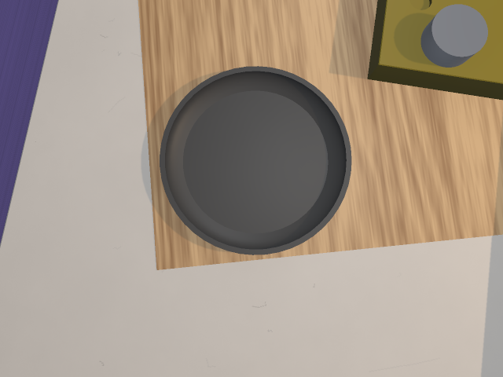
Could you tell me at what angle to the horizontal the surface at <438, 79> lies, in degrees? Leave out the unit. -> 90
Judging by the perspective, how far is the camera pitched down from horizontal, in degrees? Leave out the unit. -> 83
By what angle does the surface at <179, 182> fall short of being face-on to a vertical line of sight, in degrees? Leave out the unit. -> 28
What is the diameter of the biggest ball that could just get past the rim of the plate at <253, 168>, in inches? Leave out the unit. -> 5
